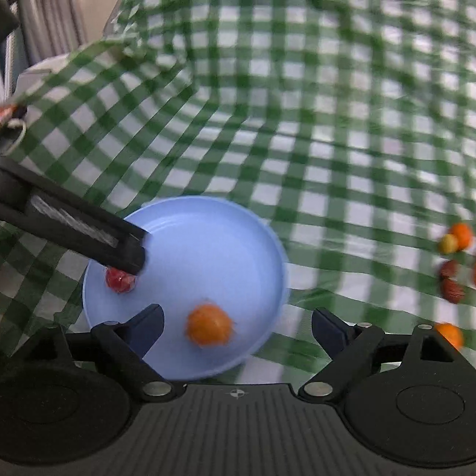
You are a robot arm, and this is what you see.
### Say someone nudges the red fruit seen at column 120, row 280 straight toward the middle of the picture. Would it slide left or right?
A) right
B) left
A) right

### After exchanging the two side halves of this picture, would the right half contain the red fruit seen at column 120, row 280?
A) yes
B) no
A) yes

